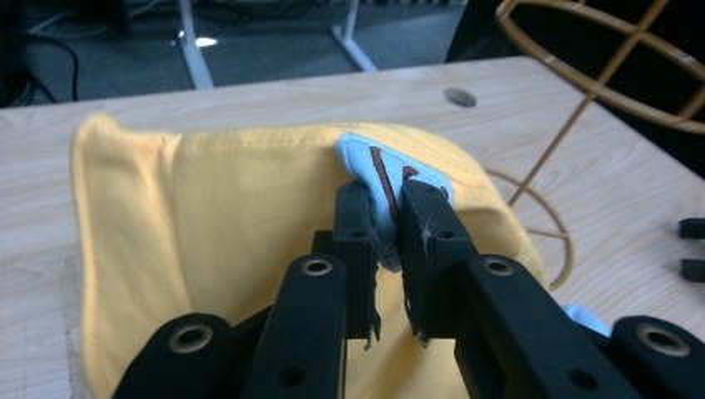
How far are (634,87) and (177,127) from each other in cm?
111.2

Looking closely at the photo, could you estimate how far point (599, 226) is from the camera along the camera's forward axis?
38.8 cm

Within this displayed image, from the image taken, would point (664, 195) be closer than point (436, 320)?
No

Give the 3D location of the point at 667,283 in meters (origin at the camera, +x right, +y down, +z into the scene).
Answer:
(0.313, 0.083, 0.352)

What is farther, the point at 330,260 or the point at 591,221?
the point at 591,221

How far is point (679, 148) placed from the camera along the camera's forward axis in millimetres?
956

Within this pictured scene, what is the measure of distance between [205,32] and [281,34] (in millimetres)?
360

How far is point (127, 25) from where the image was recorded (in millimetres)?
1482

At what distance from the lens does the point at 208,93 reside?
410mm

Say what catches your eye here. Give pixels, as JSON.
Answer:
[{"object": "yellow cap", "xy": [207, 225]}]

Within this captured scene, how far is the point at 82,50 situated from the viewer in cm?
138.5

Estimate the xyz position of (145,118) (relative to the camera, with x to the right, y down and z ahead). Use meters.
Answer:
(-0.208, -0.081, 0.363)

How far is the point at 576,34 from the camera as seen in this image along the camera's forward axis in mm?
1021

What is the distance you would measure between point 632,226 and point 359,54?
154.9 centimetres

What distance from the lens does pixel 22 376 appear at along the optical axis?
205 mm

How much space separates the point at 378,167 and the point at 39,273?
0.27 m

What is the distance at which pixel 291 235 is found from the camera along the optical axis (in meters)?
0.15

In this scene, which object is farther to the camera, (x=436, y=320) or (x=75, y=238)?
(x=75, y=238)
